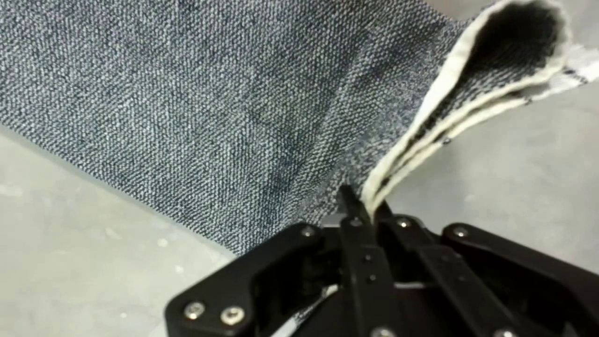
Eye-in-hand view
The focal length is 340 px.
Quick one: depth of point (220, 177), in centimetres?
~27.0 centimetres
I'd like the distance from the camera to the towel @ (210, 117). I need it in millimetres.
~257 millimetres
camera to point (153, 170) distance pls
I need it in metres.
~0.270 metres
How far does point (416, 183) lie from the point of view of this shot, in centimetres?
~30.3 centimetres
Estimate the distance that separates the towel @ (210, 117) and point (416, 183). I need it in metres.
~0.183 metres
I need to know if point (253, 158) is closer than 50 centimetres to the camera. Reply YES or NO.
YES
